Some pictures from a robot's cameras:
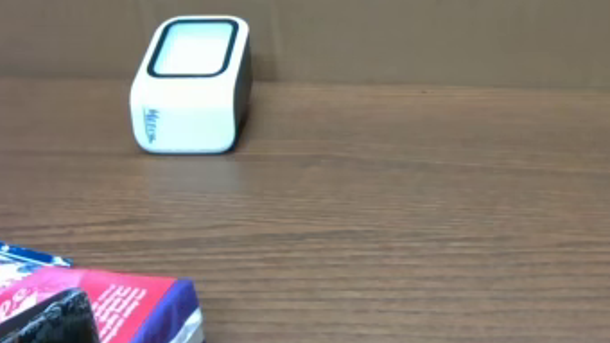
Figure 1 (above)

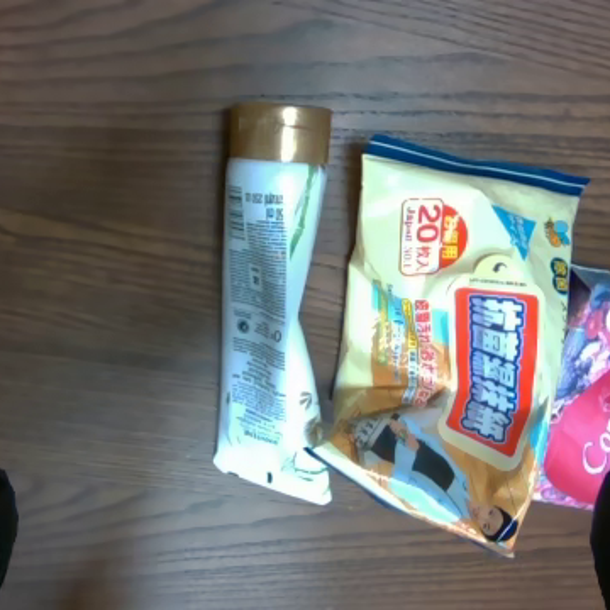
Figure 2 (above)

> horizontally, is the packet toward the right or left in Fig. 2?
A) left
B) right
B)
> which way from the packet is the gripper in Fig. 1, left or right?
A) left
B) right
B)
